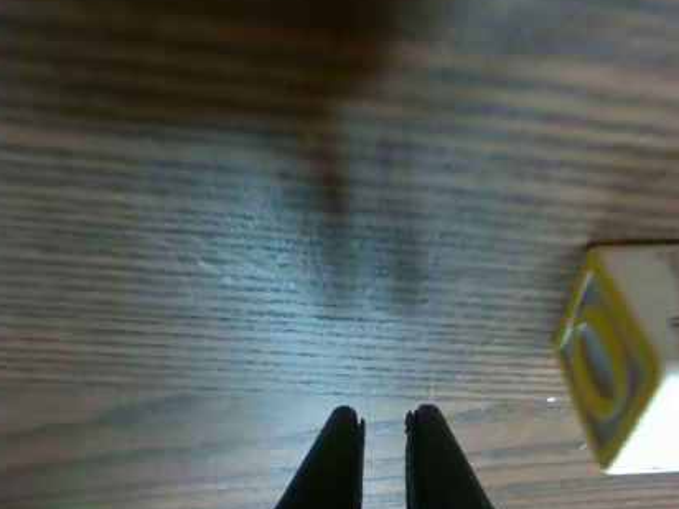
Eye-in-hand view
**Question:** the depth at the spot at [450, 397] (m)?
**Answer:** 0.123 metres

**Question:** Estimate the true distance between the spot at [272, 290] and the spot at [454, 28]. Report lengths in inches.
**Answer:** 2.2 inches

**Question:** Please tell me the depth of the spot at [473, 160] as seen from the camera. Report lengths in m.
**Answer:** 0.082 metres

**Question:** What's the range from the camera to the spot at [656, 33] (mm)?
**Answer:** 69 millimetres

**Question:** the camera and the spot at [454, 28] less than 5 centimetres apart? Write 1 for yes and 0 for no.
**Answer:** 0

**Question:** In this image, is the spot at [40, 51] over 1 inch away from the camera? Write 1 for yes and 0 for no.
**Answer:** 1

